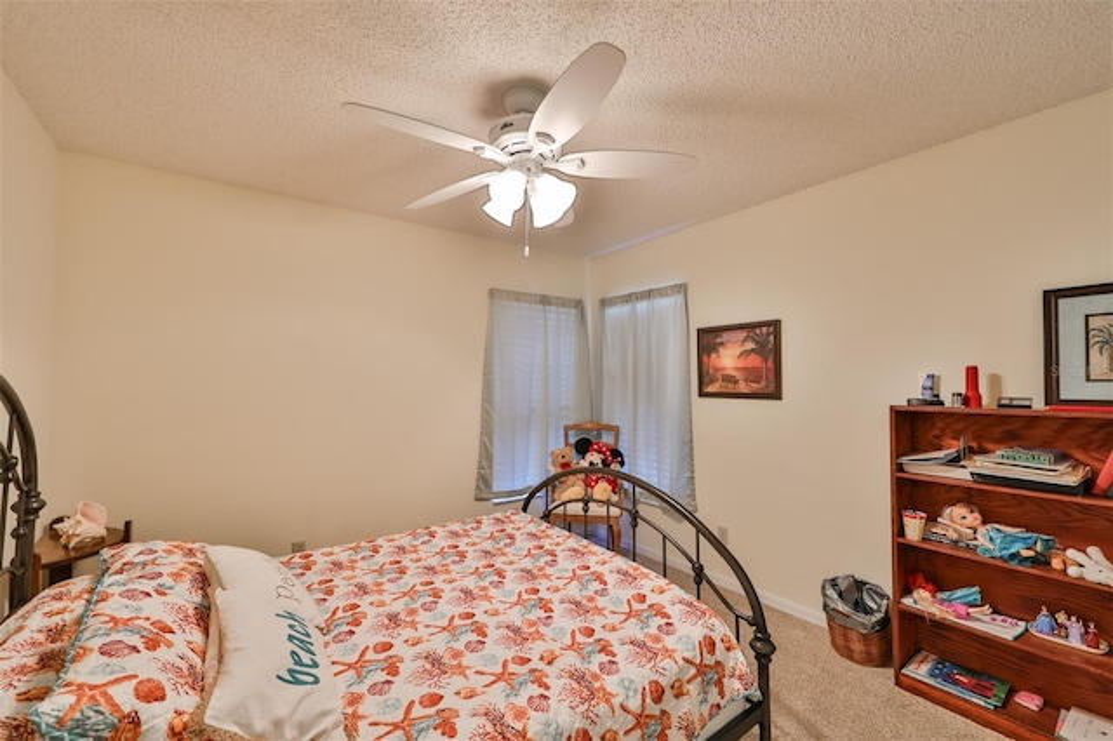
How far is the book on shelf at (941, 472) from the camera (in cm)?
206.6
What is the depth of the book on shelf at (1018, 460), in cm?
184.5
